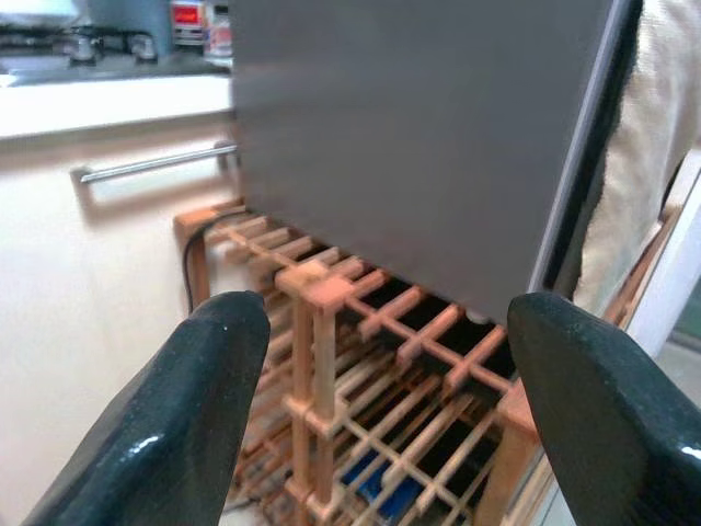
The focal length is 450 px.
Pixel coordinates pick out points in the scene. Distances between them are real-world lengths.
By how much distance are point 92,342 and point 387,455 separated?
410mm

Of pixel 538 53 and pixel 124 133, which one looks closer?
pixel 538 53

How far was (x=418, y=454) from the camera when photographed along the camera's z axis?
1.805 ft

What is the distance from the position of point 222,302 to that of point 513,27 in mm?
318

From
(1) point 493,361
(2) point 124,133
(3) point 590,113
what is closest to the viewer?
(3) point 590,113

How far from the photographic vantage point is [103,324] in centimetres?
58.6

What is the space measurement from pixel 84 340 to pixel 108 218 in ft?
0.54

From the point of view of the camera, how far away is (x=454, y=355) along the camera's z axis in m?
0.40

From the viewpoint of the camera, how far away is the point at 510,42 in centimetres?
31.7

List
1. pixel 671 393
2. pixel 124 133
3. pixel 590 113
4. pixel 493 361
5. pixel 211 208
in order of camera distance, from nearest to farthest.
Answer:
pixel 671 393
pixel 590 113
pixel 493 361
pixel 124 133
pixel 211 208

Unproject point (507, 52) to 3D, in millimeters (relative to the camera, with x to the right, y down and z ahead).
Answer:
(112, -156, 321)

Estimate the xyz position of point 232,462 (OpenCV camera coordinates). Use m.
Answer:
(-0.022, 0.035, 0.081)

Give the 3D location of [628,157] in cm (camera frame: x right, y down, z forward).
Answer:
(18.8, -7.6, 30.3)

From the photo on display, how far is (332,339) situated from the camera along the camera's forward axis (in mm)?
482

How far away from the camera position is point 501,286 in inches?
15.65

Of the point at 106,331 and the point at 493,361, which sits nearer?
the point at 493,361

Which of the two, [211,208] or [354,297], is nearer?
[354,297]

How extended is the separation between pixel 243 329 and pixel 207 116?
0.57 meters

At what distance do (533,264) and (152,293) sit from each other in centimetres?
50.0

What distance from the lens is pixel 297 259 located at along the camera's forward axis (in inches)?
21.85

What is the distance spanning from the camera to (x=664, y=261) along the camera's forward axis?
2.593 ft

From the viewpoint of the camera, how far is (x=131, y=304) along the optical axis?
606mm

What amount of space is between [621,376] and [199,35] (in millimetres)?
998
